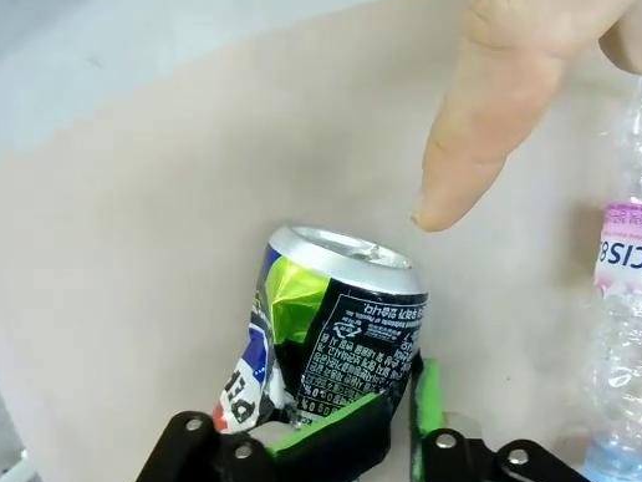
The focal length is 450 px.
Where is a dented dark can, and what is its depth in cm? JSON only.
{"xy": [340, 303], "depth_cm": 12.3}
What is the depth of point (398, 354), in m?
0.13
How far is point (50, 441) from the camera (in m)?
0.18
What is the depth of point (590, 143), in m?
0.17
